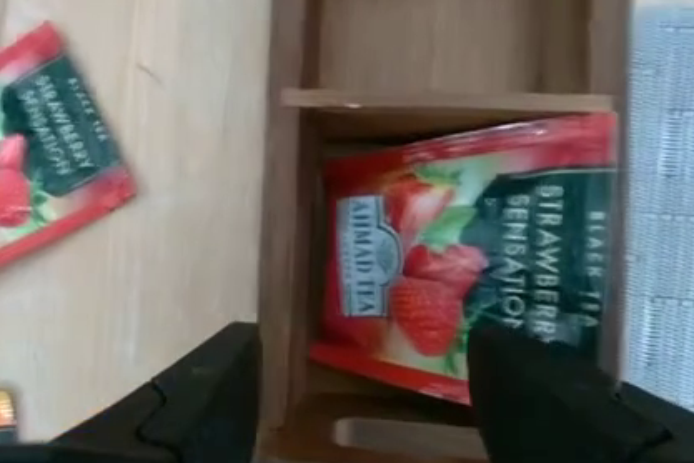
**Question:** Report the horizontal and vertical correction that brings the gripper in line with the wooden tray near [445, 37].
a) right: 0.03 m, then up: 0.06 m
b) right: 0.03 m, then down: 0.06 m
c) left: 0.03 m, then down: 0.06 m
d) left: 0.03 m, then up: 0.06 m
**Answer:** a) right: 0.03 m, then up: 0.06 m

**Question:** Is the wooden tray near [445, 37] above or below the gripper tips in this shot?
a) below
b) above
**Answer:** b) above

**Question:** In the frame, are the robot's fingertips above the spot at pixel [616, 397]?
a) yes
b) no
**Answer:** a) yes

